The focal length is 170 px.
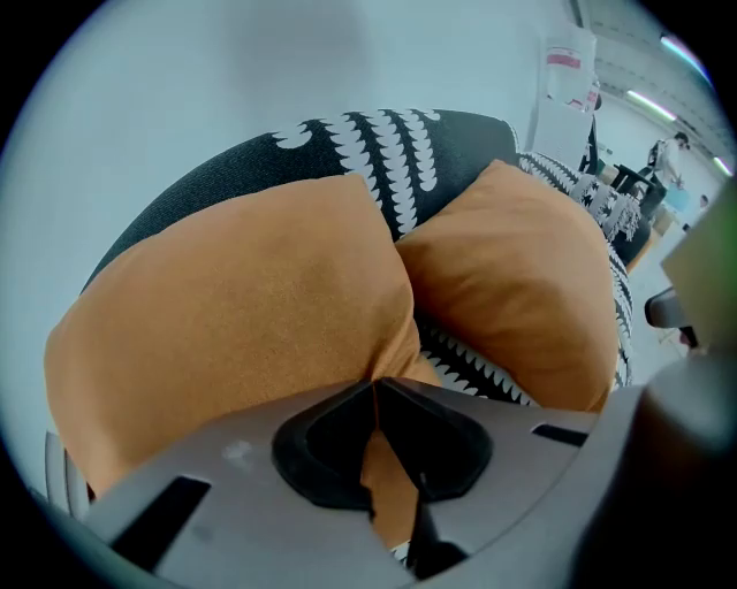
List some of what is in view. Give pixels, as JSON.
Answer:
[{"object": "orange cushion", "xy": [232, 312]}]

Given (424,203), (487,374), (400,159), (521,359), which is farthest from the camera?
(424,203)

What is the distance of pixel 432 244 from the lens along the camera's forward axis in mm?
186

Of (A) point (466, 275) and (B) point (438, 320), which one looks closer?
(A) point (466, 275)

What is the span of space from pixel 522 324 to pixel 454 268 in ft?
0.294

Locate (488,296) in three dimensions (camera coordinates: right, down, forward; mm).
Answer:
(119, 1, 154)

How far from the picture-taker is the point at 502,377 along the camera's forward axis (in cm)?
16.4

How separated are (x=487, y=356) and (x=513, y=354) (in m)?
0.032

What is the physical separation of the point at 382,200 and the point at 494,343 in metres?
0.242

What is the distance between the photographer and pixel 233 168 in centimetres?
14.4

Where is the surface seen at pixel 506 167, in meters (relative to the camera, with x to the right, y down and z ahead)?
(0.332, -0.312, 0.299)

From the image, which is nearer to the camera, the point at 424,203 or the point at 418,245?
the point at 418,245

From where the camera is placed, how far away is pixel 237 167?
0.146m

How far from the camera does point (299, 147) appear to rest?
0.165 metres

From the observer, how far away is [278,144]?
154 mm

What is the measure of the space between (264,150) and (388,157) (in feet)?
0.560

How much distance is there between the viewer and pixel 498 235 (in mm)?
168

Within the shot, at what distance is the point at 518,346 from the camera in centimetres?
14.1
